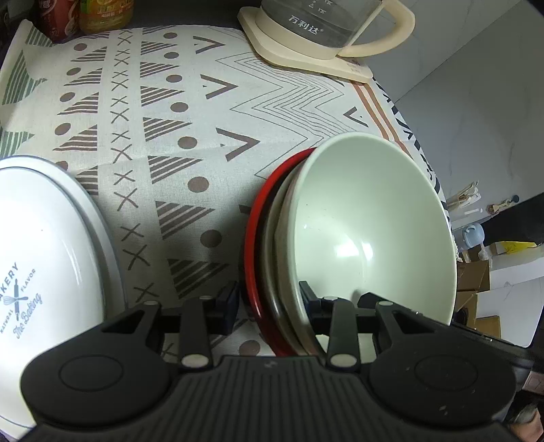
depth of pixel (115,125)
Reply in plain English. The range from the camera to pixel (115,125) is 19.4 cm.
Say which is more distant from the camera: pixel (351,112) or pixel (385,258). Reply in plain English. Of pixel (351,112) and pixel (385,258), the camera is farther from pixel (351,112).
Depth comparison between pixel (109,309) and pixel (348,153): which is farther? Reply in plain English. In terms of distance to the camera, between pixel (109,309) and pixel (348,153) the larger belongs to pixel (348,153).
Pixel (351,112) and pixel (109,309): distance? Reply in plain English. The estimated distance from pixel (109,309) to pixel (351,112) is 37.5 cm.
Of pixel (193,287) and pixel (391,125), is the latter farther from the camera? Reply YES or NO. YES
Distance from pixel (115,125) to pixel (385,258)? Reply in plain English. The actual distance between pixel (385,258) and pixel (115,125) is close to 27.4 cm.
